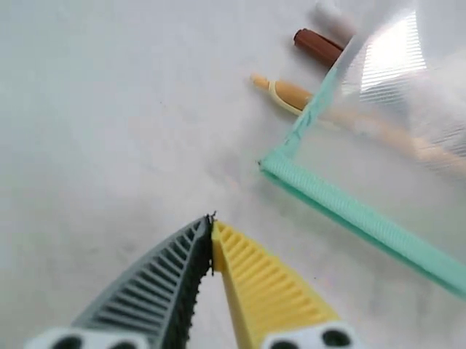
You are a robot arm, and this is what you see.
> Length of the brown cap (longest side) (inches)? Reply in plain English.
I'd say 1.1 inches.
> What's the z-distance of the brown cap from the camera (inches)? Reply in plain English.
The camera is 7.5 inches from the brown cap.
